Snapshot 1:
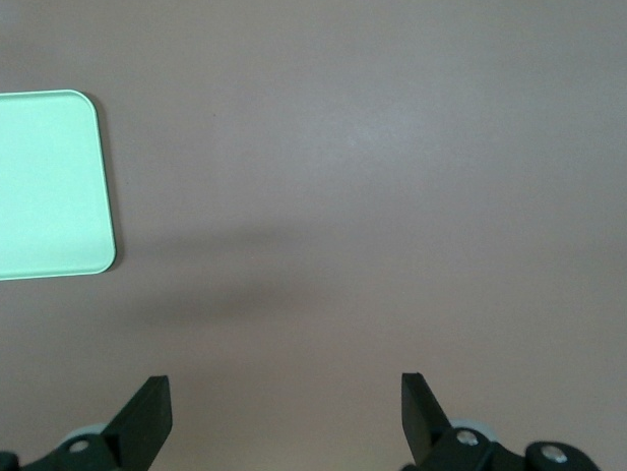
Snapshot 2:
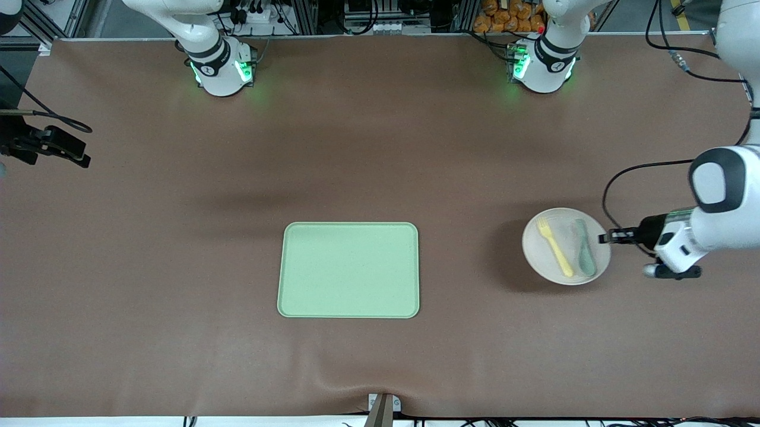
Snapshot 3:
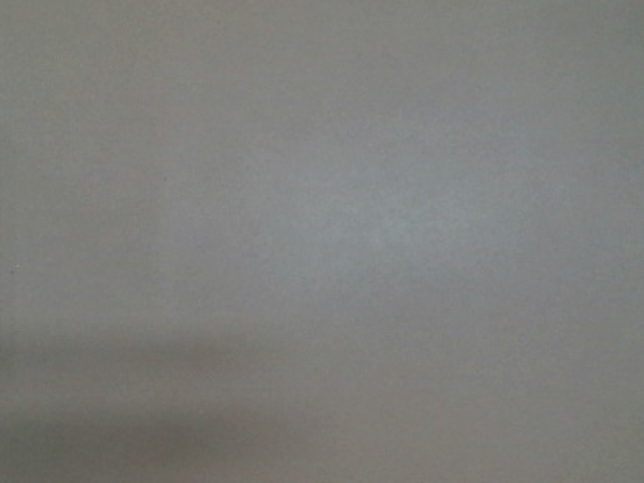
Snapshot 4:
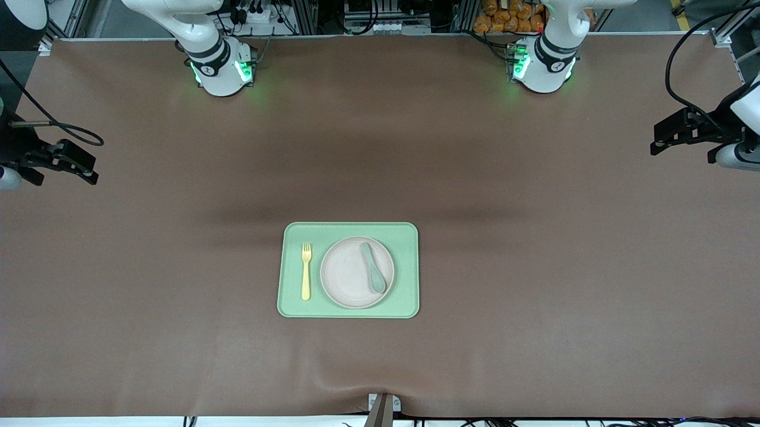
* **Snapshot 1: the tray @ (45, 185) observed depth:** 57 cm
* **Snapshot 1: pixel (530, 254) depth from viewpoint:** 61 cm
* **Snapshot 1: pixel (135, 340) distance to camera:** 61 cm
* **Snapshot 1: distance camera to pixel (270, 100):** 56 cm
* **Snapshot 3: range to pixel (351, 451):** 58 cm
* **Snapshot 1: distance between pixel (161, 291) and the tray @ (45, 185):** 23 cm
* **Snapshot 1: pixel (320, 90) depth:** 56 cm
